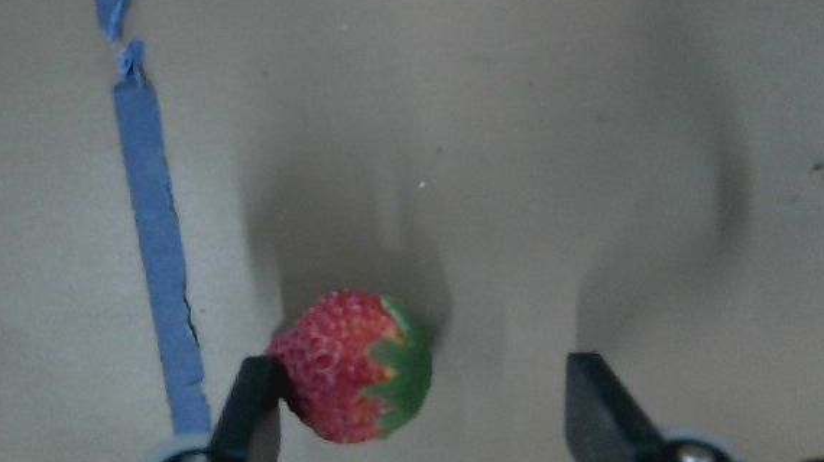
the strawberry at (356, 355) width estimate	3.0cm
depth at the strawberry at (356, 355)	13.4cm
